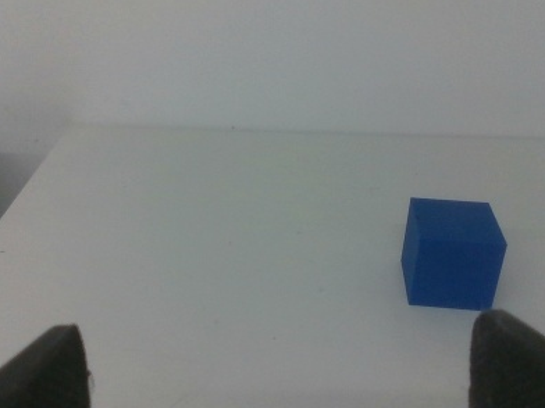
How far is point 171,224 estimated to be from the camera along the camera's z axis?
0.475 m

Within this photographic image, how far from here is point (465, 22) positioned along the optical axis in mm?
576

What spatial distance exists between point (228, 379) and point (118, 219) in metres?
0.187

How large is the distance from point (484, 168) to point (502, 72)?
0.098 metres

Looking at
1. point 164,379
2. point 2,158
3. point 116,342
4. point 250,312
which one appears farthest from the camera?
point 2,158

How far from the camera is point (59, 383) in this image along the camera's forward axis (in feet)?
0.338

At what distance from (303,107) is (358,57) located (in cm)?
7.0

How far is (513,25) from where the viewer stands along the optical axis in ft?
1.894

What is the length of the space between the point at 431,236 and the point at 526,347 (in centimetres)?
27.3

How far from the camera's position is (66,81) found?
1.980 ft

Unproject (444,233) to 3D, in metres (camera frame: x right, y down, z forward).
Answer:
(0.100, 0.017, 0.369)

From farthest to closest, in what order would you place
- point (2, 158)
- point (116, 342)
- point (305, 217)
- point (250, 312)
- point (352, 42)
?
point (2, 158), point (352, 42), point (305, 217), point (250, 312), point (116, 342)

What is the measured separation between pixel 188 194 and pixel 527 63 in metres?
0.341

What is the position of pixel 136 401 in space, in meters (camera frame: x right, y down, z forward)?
(-0.070, 0.102, 0.324)

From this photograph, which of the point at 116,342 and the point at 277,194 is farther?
the point at 277,194

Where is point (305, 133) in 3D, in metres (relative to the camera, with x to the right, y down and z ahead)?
(0.033, -0.070, 0.629)

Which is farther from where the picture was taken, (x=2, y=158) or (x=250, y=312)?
(x=2, y=158)

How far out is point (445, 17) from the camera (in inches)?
22.54

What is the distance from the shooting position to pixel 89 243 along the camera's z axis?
0.449 m

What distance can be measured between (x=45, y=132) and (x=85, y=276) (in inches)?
10.55

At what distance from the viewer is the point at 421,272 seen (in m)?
0.377

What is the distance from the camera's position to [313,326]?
378mm

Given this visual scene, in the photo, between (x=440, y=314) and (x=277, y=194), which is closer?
(x=440, y=314)
